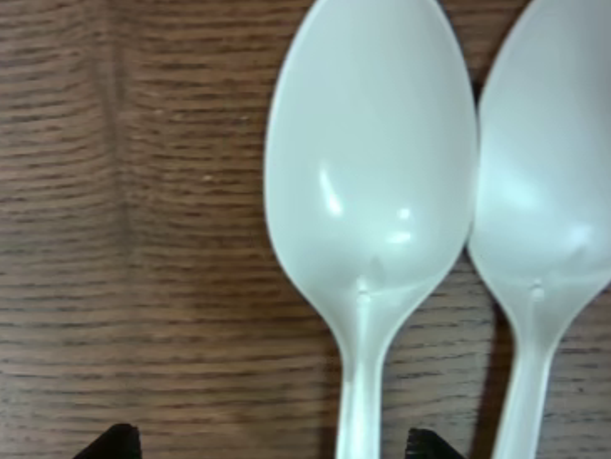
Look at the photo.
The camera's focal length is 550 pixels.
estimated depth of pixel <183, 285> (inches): 4
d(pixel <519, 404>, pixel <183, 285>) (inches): 3
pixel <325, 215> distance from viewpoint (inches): 4
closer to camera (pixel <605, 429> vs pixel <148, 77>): pixel <148, 77>
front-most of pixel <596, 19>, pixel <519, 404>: pixel <596, 19>
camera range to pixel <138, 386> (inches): 4
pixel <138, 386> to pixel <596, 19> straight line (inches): 4
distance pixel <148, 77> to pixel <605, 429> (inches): 5
